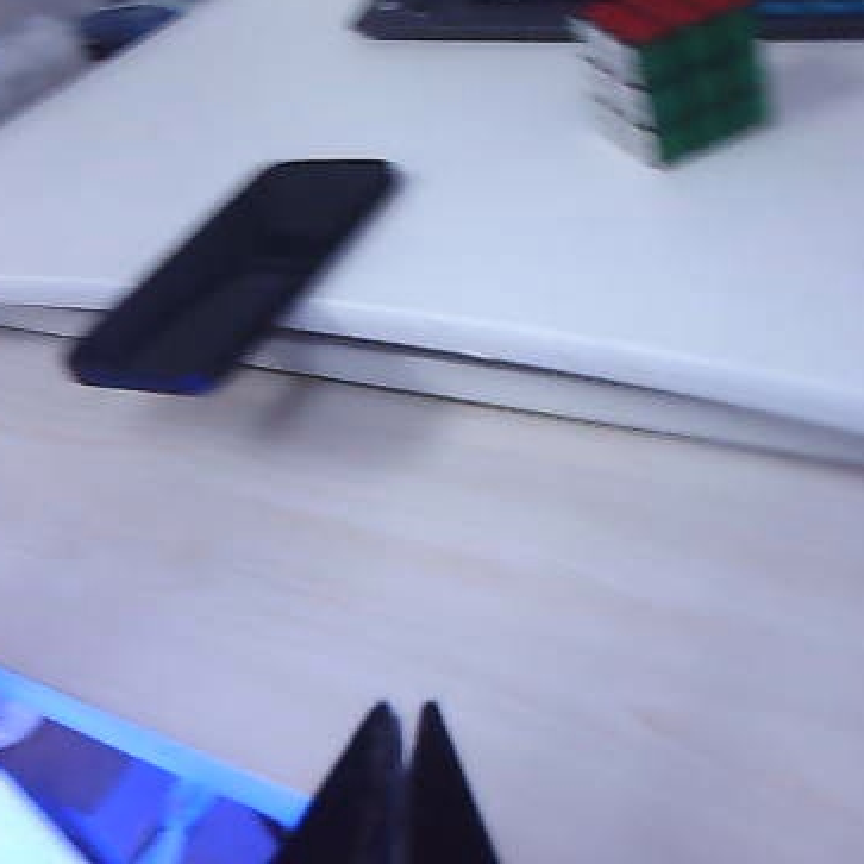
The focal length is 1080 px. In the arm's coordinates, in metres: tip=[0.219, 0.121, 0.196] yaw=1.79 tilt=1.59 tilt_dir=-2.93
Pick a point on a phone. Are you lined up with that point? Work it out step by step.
Phone: pixel (184, 327)
Going straight down, the gripper lands: below the picture
Offset right in the picture: about -0.163 m
Offset up in the picture: about 0.305 m
Picture right, in the arm's axes = (cos(yaw), sin(yaw)) = (cos(1.79), sin(1.79)) = (-0.217, 0.976)
Picture up, in the arm's axes = (-sin(yaw), cos(yaw)) = (-0.976, -0.217)
Move = offset right * picture right + offset up * picture up = -0.163 * (-0.217, 0.976) + 0.305 * (-0.976, -0.217) = (-0.262, -0.225) m
New position = tip + move = (0.219, 0.121) + (-0.262, -0.225) = (-0.043, -0.104) m
Length of the move = sqrt((-0.262)^2 + (-0.225)^2) = 0.345 m
Lined up (within 0.02 m)? 0.345 >= 0.02, so no
